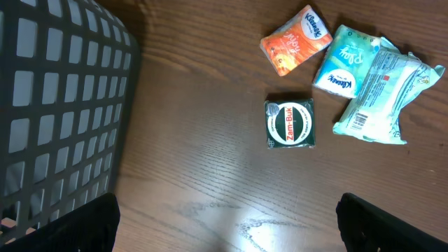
If the photo were rotated a quarter turn counterclockwise, would the white-green wipes pack located at x=400, y=76 end up nearer the top or bottom? top
If the white-green wipes pack located at x=400, y=76 and the orange Kleenex pack located at x=302, y=38 were swept leftward together in the camera's view, which of the white-green wipes pack located at x=400, y=76 or the orange Kleenex pack located at x=302, y=38 would be at the back, liable to be bumped from behind? the white-green wipes pack
